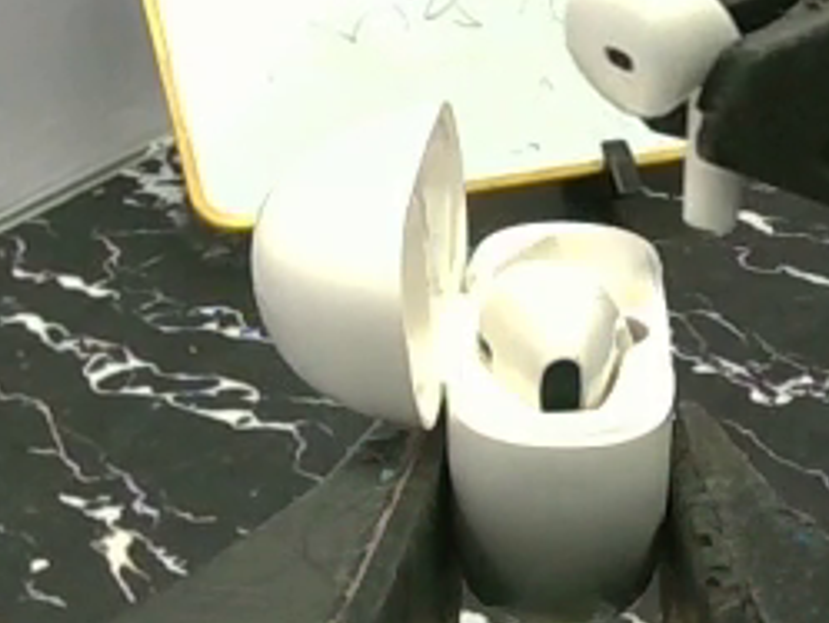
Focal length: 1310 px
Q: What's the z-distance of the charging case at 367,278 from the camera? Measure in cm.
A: 11.0 centimetres
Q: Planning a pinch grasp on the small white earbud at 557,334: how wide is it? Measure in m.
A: 0.014 metres
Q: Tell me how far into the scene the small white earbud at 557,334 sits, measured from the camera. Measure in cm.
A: 11.9 centimetres
